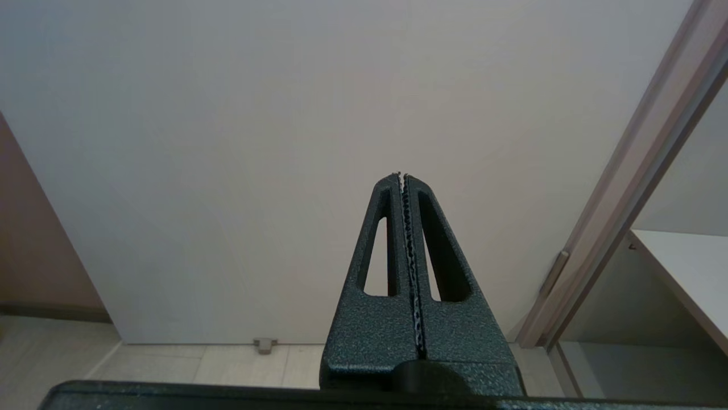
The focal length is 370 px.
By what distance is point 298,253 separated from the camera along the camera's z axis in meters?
0.687

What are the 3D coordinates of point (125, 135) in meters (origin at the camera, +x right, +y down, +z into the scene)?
(-0.358, -0.105, 0.544)

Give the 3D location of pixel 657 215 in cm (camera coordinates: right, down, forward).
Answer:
(49.1, 1.6, 60.8)

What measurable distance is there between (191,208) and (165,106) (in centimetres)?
18.0

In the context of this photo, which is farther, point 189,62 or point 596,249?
point 596,249

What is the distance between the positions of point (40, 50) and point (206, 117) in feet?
0.705

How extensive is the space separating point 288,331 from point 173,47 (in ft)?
2.017

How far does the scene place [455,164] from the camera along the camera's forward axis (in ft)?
1.891

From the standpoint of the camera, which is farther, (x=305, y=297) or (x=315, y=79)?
(x=305, y=297)

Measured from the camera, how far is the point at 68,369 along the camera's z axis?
805 millimetres

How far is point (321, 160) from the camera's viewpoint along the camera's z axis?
0.570m

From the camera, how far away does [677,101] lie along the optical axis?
500mm

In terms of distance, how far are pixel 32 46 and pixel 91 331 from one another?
68.1 centimetres

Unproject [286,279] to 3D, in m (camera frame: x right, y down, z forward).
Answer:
(-0.156, 0.146, 0.730)

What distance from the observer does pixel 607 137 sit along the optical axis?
0.550 metres

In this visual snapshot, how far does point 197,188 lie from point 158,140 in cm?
9.4

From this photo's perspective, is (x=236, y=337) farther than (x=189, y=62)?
Yes

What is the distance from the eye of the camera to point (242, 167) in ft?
1.890

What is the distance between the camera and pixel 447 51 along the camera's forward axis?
1.556ft

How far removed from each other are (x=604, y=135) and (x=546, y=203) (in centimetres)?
13.7

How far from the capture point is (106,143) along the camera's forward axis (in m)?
0.552
